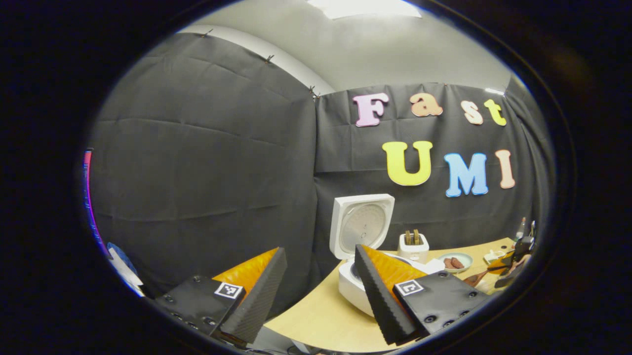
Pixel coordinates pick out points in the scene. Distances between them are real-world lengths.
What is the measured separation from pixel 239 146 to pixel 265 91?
0.51 meters

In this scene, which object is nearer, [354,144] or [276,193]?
[276,193]

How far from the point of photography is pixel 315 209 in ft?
4.15

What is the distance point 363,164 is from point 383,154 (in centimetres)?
17.0

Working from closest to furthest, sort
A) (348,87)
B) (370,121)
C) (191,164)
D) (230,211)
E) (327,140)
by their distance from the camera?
(191,164), (230,211), (370,121), (327,140), (348,87)

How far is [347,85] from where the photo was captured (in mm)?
2811

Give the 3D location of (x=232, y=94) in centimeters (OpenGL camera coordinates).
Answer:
(-46.2, 52.7, -65.4)

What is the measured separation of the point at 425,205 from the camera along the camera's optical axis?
865mm

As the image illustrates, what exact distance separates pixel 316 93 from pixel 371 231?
1.60m

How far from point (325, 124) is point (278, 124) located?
522 mm

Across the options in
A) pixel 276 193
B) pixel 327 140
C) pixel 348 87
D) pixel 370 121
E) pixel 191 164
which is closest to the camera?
pixel 191 164

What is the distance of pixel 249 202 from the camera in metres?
0.76

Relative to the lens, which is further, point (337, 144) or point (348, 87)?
point (348, 87)

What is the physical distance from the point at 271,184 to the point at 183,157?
1.762 ft

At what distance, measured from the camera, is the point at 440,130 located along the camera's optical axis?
82.3 centimetres

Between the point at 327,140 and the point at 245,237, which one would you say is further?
the point at 327,140

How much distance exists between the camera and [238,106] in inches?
27.56

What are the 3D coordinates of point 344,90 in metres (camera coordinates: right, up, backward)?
(0.274, 0.986, -1.301)

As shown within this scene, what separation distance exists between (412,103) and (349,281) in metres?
1.36

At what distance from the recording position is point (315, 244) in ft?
3.93

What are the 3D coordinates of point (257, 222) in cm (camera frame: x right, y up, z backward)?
(-32.4, -26.4, -79.1)

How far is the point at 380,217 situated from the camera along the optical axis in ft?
1.84

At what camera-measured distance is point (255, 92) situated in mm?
797
